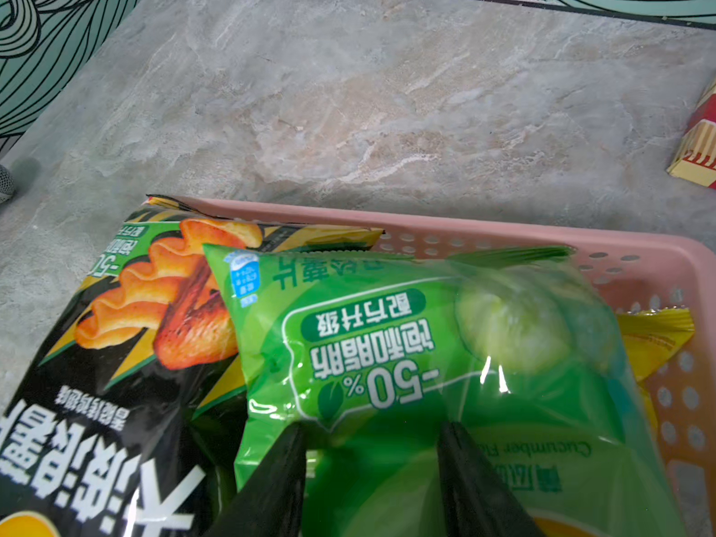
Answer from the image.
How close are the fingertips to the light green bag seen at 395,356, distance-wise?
Approx. 29 mm.
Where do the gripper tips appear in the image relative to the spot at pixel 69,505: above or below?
Above.
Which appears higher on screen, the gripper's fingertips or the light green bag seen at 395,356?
The light green bag seen at 395,356.
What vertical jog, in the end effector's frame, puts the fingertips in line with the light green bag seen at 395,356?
27 mm up.
